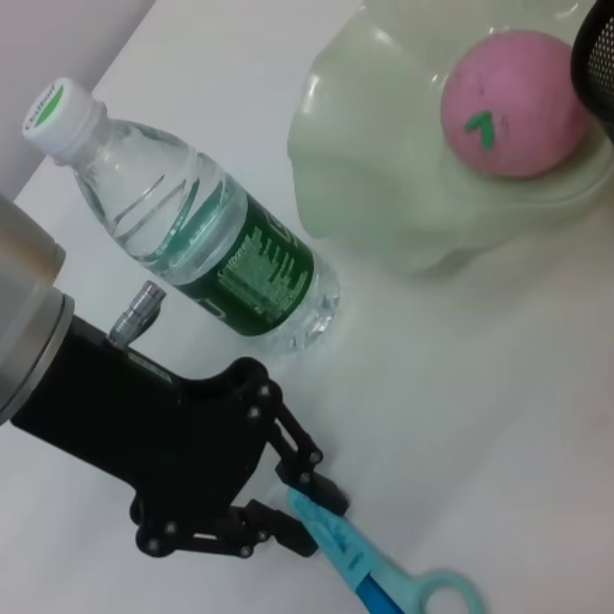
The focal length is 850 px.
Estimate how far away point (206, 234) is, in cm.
38.8
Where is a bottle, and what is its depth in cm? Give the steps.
Location: (164, 200)
Opposite edges: (44, 92), (315, 338)
Size in pixels = √((315 − 44)² + (338 − 92)²) = 366 px
Real size ≈ 17.8 cm
Distance from the camera = focal length × real size / size in pixels = 850 × 17.8 / 366 = 41.3 cm
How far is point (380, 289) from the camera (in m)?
0.438
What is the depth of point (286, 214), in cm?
52.3
